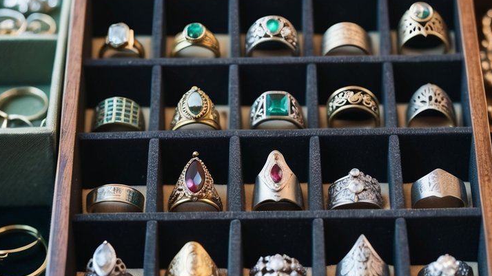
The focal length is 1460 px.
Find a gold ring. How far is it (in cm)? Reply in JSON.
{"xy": [114, 199], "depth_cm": 55.5}
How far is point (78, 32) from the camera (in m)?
0.585
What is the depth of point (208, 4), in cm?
61.2
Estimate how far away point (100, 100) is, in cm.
59.4
